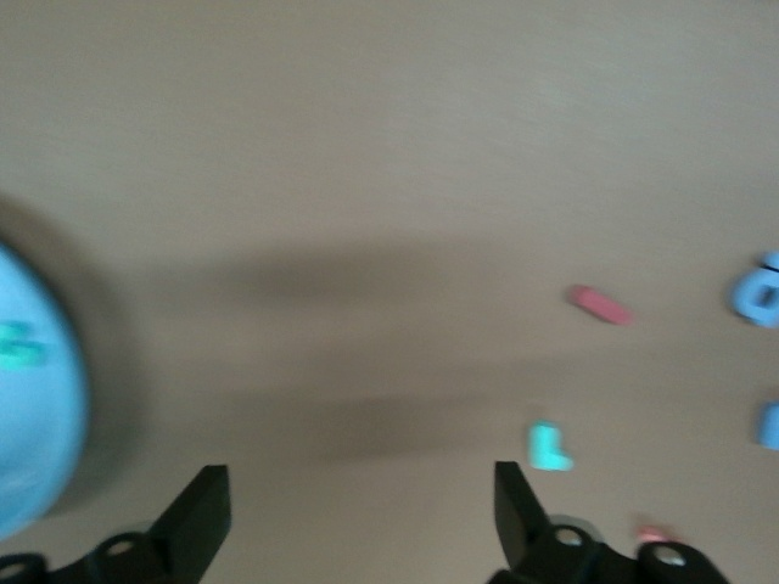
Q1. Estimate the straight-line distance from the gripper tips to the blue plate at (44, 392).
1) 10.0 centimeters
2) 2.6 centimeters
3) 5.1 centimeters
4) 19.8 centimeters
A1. 4

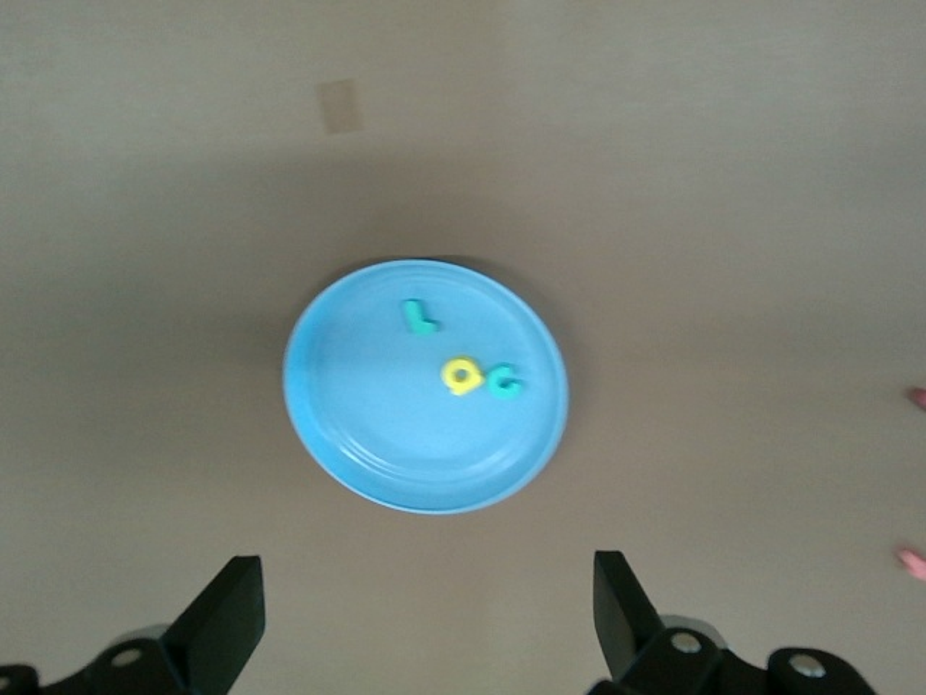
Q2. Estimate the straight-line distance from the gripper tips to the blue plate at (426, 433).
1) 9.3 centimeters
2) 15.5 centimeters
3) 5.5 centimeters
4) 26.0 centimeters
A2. 4

